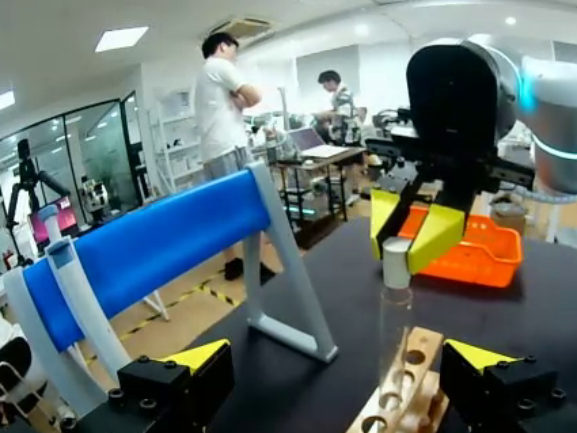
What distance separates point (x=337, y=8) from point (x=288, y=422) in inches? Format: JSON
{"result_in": 169.0}
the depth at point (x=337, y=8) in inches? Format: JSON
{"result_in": 125.1}
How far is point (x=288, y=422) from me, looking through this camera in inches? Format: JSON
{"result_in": 11.1}
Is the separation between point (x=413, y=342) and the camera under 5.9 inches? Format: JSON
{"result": false}
